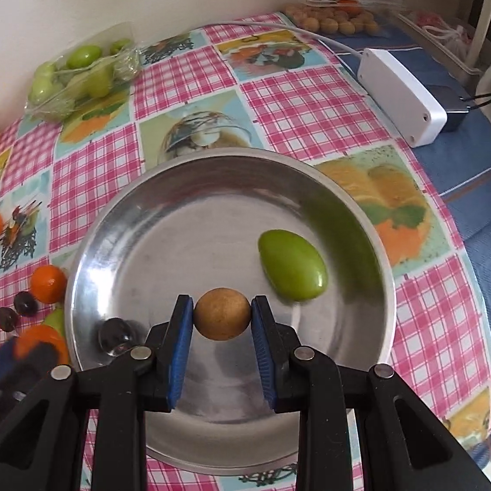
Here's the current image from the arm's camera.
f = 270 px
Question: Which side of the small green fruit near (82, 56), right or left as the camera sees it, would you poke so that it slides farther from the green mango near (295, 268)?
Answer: right

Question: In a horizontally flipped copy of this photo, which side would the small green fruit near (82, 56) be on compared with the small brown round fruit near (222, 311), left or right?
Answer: right

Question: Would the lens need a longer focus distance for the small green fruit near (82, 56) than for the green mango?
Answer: yes

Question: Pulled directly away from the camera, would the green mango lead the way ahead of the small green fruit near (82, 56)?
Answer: no

